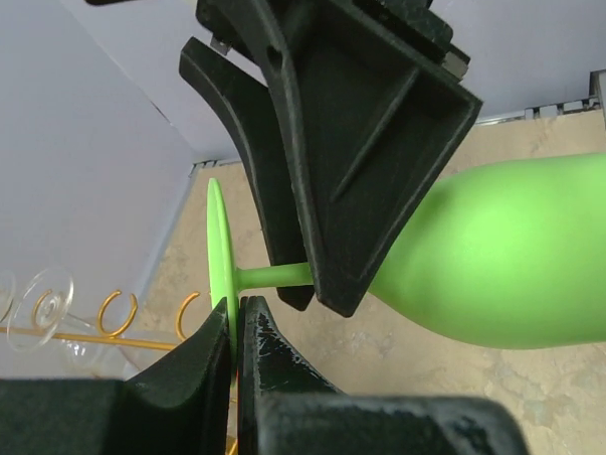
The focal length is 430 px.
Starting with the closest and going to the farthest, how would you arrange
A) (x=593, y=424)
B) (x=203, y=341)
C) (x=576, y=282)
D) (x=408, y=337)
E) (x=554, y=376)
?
1. (x=203, y=341)
2. (x=576, y=282)
3. (x=593, y=424)
4. (x=554, y=376)
5. (x=408, y=337)

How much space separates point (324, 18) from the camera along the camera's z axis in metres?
0.139

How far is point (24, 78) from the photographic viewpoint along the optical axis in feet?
2.074

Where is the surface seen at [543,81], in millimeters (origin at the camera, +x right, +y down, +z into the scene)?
(345, -211, 653)

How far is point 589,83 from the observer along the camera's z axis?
64.1 centimetres

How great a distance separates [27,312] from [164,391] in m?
0.324

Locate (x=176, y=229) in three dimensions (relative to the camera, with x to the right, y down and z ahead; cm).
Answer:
(-25.6, 0.3, 85.0)

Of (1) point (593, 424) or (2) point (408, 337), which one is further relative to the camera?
(2) point (408, 337)

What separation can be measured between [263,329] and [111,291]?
0.720 metres

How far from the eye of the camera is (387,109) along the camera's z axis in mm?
143

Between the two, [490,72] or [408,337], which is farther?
[490,72]

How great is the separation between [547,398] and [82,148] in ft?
2.446

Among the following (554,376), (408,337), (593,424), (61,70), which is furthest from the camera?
(61,70)

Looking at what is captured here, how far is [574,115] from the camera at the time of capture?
0.617 metres

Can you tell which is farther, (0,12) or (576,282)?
(0,12)

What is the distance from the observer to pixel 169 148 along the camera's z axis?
90.4cm

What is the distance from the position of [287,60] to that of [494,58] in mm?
607

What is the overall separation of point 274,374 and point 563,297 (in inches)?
4.58

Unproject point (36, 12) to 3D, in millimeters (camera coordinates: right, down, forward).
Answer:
(-427, -344, 659)

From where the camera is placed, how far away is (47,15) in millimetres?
675

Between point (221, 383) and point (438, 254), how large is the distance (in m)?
0.100

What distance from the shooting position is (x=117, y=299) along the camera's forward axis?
756 millimetres

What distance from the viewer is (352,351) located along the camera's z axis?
1.822 ft
